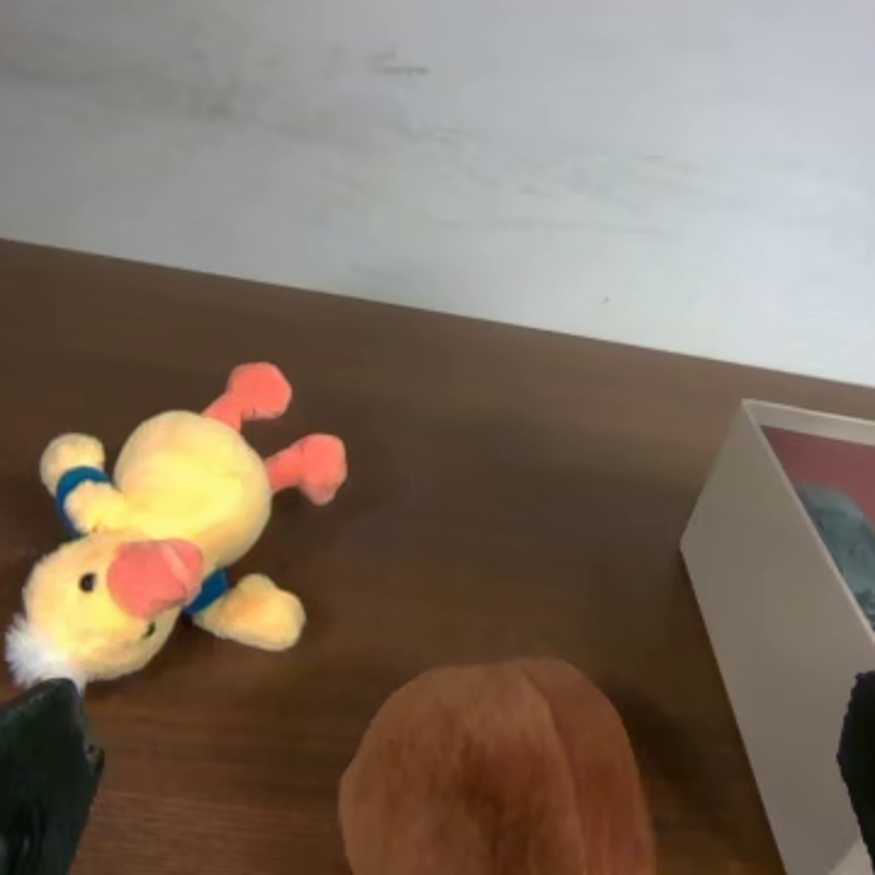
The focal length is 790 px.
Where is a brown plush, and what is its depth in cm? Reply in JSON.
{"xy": [492, 781], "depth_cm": 18.9}
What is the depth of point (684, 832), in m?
0.28
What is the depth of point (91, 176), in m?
0.57
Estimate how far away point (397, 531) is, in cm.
38.7
